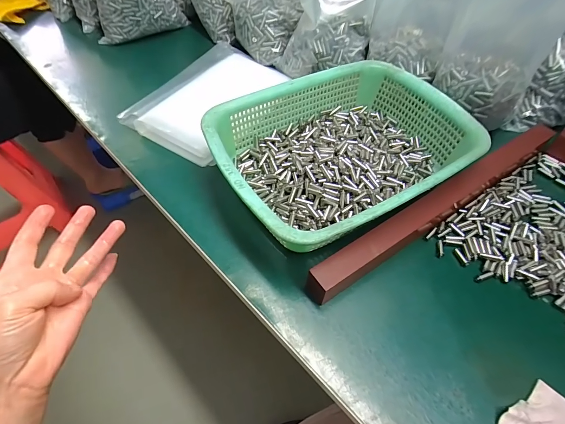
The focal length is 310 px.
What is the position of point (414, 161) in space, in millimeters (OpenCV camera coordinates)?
(174, -67, 411)

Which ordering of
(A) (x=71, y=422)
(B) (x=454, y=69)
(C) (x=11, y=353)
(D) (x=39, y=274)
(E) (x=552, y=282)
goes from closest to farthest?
(C) (x=11, y=353)
(D) (x=39, y=274)
(E) (x=552, y=282)
(B) (x=454, y=69)
(A) (x=71, y=422)

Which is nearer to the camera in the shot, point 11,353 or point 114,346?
point 11,353

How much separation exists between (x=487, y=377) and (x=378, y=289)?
0.378ft

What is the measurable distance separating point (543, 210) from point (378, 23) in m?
0.337

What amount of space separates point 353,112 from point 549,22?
0.818 ft

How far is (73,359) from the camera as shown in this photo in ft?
3.093

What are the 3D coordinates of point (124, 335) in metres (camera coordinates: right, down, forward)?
(-0.510, 0.400, 1.007)

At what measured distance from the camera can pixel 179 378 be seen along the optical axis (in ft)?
3.247

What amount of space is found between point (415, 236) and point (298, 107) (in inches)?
8.95

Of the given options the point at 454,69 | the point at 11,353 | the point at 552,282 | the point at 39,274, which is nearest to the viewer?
the point at 11,353

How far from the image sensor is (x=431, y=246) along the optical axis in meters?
0.354

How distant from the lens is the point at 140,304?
105.1 cm

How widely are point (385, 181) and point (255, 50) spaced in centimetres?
35.5

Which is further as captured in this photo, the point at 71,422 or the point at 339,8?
the point at 71,422

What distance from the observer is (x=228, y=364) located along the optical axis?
3.275 feet

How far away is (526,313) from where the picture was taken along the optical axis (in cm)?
30.7

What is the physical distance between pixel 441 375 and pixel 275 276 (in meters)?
0.174

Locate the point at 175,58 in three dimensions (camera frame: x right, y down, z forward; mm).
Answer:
(-228, -329, 667)

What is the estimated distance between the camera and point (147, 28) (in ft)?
1.959

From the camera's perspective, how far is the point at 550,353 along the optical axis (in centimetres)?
28.3

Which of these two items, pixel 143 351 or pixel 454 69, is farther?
pixel 143 351

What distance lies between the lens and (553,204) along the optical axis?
38.1 cm
